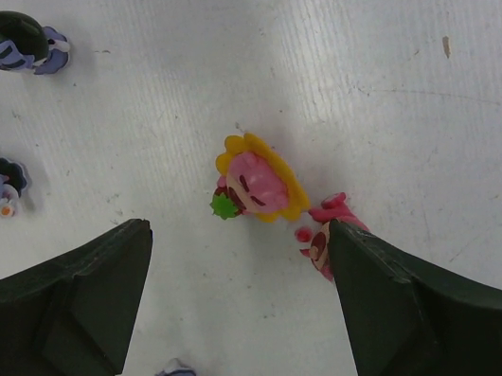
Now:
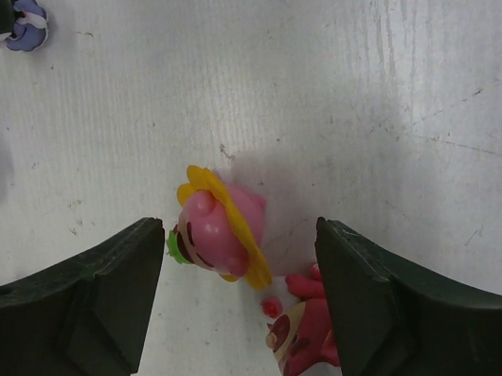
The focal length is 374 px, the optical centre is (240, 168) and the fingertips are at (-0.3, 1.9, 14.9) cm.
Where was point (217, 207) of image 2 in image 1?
[260, 160]
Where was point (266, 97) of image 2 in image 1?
[266, 80]
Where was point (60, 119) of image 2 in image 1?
[88, 128]
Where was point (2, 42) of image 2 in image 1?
[37, 67]
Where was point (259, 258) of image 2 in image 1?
[298, 190]
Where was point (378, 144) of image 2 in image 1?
[355, 101]
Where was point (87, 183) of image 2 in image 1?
[122, 177]
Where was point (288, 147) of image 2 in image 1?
[289, 115]
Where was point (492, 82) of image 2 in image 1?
[424, 44]
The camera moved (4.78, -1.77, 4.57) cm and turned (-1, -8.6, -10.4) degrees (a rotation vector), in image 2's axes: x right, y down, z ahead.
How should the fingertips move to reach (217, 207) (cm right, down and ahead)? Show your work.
Match in image 1: (260, 160)
Lens distortion: small
With the camera's turn undone = (260, 160) rotated by (1, 8.6, 10.4) degrees = (319, 162)
Shift in x = 319 - 217 = 102 px
Pixels from centre = 319 - 240 = 79 px
Depth = (focal length * move right - pixels from centre * move ahead) / shift = (374 * 4.78 - 79 * 4.57) / 102 = (1787.72 - 361.03) / 102 = 1426.69 / 102 = 14.0 cm
Right of the camera = (x - centre x) * depth / focal length = (217 - 240) * 14.0 / 374 = -0.9 cm
Down from the camera = (y - centre y) * depth / focal length = (207 - 168) * 14.0 / 374 = 1.5 cm
Offset = (right, down, depth) - fingertips = (-0.9, 1.5, 14.0) - (-0.3, 1.9, 14.9) = (-0.6, -0.4, -0.9) cm
Would the fingertips close on that exact spot? yes
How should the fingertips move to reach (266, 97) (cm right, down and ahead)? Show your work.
Match in image 1: (266, 80)
Lens distortion: small
With the camera's turn undone = (266, 80) rotated by (1, 8.6, 10.4) degrees = (340, 82)
Shift in x = 340 - 266 = 74 px
Pixels from centre = 340 - 240 = 100 px
Depth = (focal length * move right - pixels from centre * move ahead) / shift = (374 * 4.78 - 100 * 4.57) / 74 = (1787.72 - 457) / 74 = 1330.72 / 74 = 18.0 cm
Right of the camera = (x - centre x) * depth / focal length = (266 - 240) * 18.0 / 374 = 1.3 cm
Down from the camera = (y - centre y) * depth / focal length = (97 - 168) * 18.0 / 374 = -3.4 cm
Offset = (right, down, depth) - fingertips = (1.3, -3.4, 18.0) - (-0.3, 1.9, 14.9) = (1.6, -5.3, 3.1) cm
Would the fingertips close on that exact spot? no
